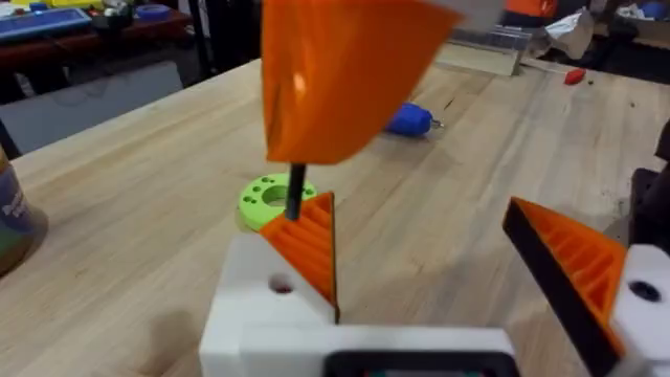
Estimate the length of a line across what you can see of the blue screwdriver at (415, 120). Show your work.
True span ~ 4.4 cm
Opposite edges: (410, 136), (420, 107)
Span in the image = sqrt((420 - 410)**2 + (136 - 107)**2) = 31 px
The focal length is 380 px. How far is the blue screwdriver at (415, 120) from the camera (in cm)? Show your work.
Depth = focal length * true span / span in the image = 380 * 4.4 / 31 = 53.9 cm
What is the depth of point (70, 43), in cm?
120.6
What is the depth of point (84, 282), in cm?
35.3
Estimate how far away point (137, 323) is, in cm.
32.1
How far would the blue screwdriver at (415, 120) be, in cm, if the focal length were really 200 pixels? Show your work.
Depth = focal length * true span / span in the image = 200 * 4.4 / 31 = 28.4 cm
